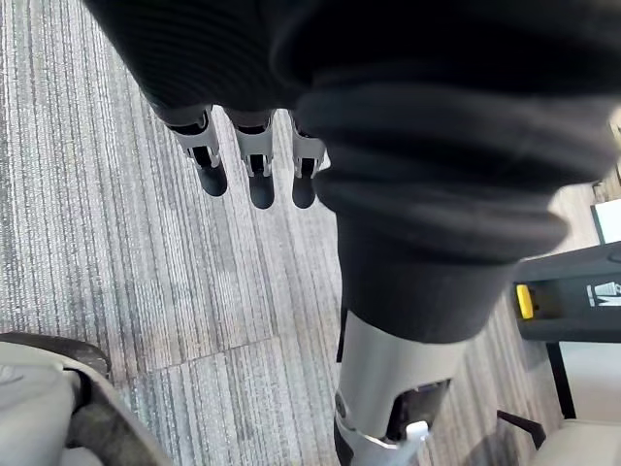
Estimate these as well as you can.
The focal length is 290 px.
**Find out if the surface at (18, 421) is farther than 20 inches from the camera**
No.

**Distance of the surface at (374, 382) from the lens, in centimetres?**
Roughly 7.2 centimetres.

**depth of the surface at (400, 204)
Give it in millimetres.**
Maybe 54 millimetres.

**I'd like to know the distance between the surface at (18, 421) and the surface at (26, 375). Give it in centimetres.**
Around 3.4 centimetres.

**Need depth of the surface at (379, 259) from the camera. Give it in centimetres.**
Looks like 6.2 centimetres.

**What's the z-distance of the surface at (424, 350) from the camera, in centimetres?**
About 6.5 centimetres.

